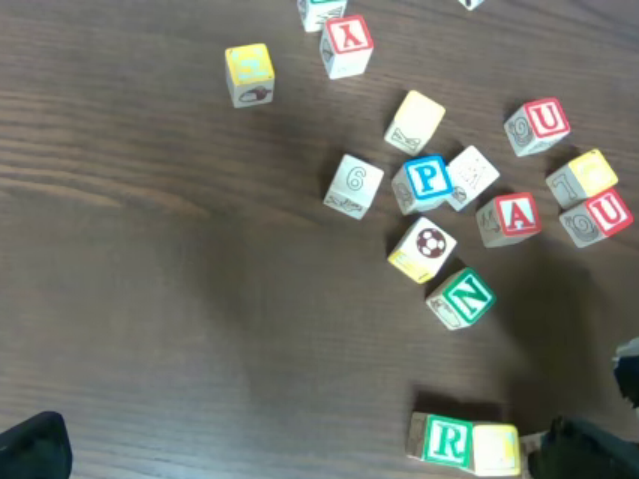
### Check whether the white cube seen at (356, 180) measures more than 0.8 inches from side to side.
yes

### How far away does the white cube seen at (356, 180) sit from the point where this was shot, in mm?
around 331 millimeters

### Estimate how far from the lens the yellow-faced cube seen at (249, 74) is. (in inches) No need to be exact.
around 13 inches

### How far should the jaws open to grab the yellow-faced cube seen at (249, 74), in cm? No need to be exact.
around 3 centimeters

